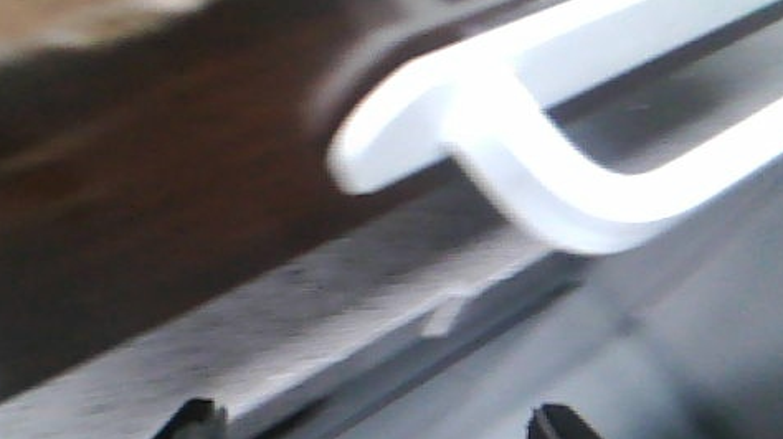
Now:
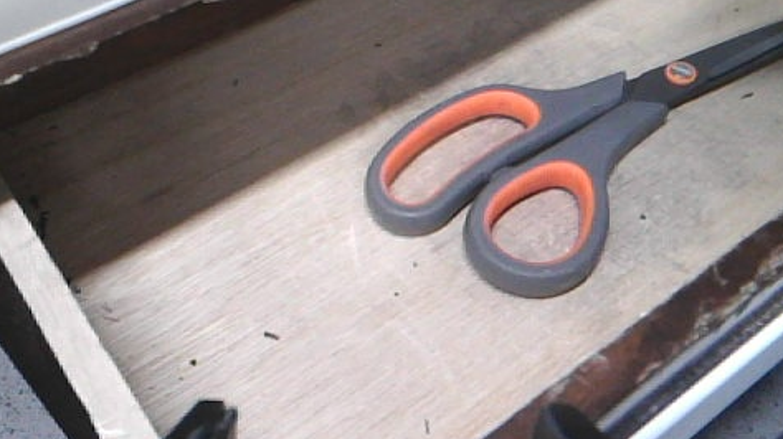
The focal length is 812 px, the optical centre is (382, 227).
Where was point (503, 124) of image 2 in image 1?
out of view
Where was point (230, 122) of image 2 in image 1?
out of view
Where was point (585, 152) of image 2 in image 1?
out of view
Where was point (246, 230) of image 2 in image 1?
out of view
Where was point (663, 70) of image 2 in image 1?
out of view
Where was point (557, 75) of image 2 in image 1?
out of view
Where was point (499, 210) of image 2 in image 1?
out of view
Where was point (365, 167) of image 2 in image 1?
out of view
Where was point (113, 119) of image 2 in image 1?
out of view
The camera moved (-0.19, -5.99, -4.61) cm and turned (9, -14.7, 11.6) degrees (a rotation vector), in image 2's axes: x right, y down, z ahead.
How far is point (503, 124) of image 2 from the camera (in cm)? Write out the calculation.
Match in image 1: out of view, so can't triangulate
Depth ≈ 29.2 cm
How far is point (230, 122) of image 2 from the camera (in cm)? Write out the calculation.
Match in image 1: out of view, so can't triangulate
Depth ≈ 29.8 cm
